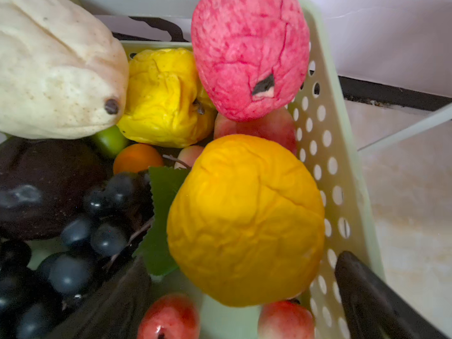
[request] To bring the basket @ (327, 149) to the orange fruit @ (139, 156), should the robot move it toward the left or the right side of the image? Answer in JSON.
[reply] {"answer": "left"}
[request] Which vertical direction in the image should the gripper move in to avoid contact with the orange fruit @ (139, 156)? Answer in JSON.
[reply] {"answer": "down"}
